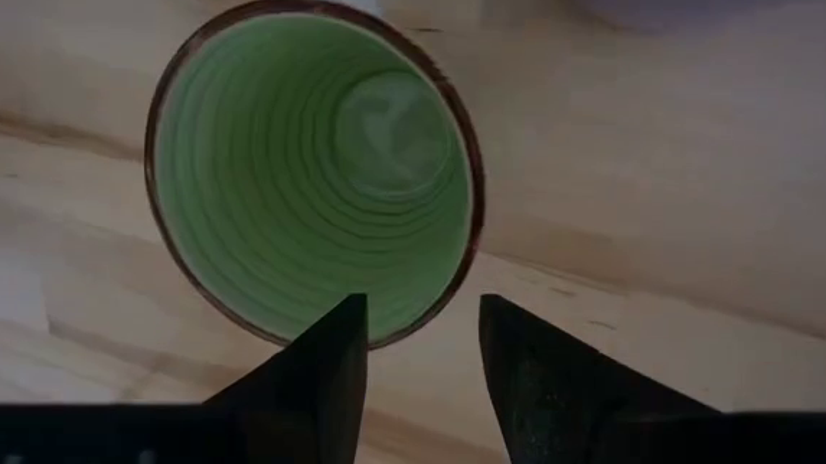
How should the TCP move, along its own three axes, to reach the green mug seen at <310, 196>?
4.0 centimeters to the left, 0.9 centimeters up and 7.6 centimeters forward to reach the green mug seen at <310, 196>.
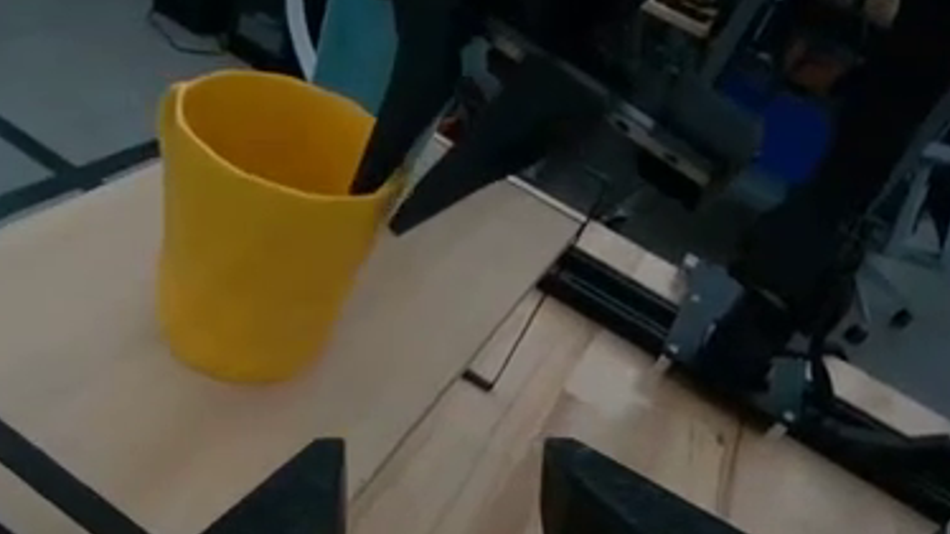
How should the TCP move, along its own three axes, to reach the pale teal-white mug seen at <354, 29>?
2.5 centimeters to the left, 6.2 centimeters up and 38.8 centimeters forward to reach the pale teal-white mug seen at <354, 29>.
